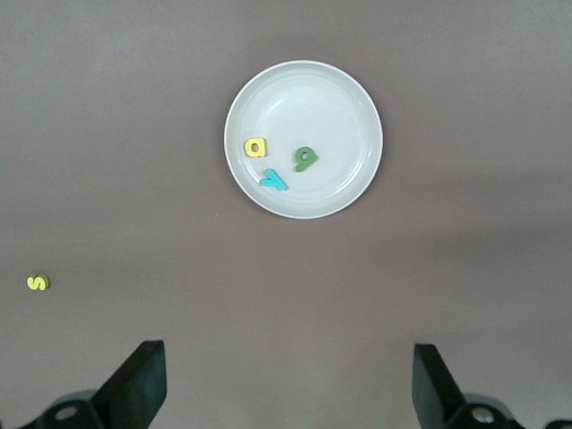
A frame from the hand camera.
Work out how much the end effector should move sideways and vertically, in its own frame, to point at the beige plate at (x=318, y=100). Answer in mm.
The alignment correction needed for the beige plate at (x=318, y=100) in the gripper's own frame is 12 millimeters right and 141 millimeters up.
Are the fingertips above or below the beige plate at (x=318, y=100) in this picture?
The fingertips appear below the beige plate at (x=318, y=100) in the picture.
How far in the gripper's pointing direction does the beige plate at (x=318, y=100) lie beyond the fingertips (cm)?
38.9 centimeters along the approach axis.
